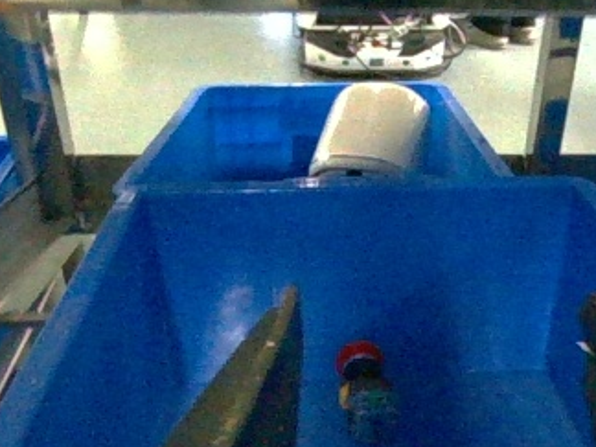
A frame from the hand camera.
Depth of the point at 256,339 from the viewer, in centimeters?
9.1 cm

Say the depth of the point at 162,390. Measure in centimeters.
56.1 cm

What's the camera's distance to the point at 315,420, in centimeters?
57.9 cm

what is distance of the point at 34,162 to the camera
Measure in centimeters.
100.2 cm

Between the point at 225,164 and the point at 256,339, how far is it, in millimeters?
935 mm

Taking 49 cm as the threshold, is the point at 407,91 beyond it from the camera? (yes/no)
Yes

